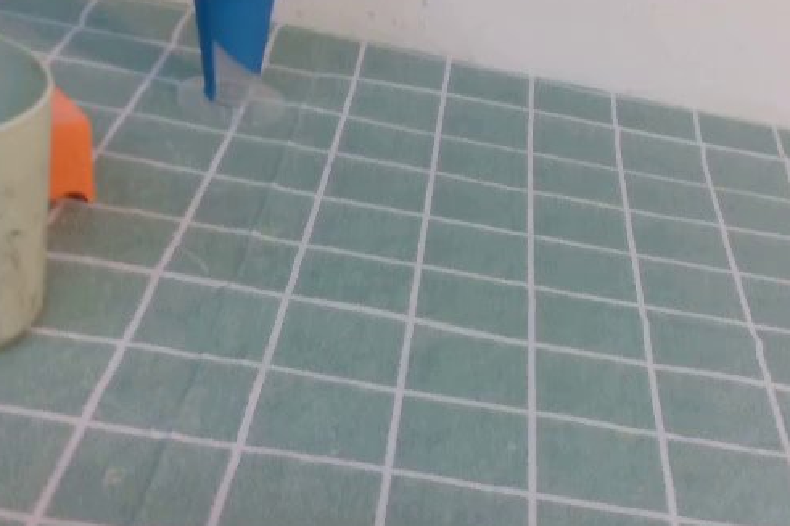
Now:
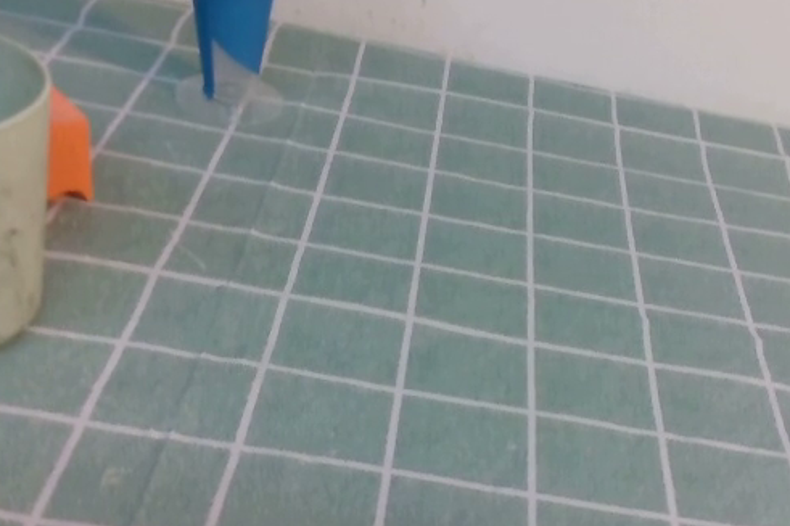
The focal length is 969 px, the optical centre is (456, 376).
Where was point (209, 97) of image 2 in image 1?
[211, 98]
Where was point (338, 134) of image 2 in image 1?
[339, 135]
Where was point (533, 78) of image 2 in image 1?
[533, 79]
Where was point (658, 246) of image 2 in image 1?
[658, 248]
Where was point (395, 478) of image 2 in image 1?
[395, 478]
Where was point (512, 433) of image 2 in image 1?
[513, 433]
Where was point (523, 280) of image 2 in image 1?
[524, 281]
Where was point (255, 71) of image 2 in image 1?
[255, 72]
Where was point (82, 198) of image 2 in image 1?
[84, 199]
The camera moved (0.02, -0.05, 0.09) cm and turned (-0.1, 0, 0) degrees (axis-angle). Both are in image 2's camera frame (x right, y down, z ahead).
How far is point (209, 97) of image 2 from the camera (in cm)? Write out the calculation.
In image 1: (211, 98)
Lens distortion: small
Corrected for the turn = (211, 98) rotated by (0.1, 0, 0) degrees = (211, 96)
Shift in x = 211 - 209 = 2 px, too small to triangulate
Depth by eye ~ 49.3 cm
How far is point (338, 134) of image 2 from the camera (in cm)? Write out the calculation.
In image 1: (339, 135)
Lens distortion: small
Corrected for the turn = (339, 135) rotated by (0.1, 0, 0) degrees = (339, 133)
Shift in x = 339 - 338 = 1 px, too small to triangulate
Depth by eye ~ 49.6 cm
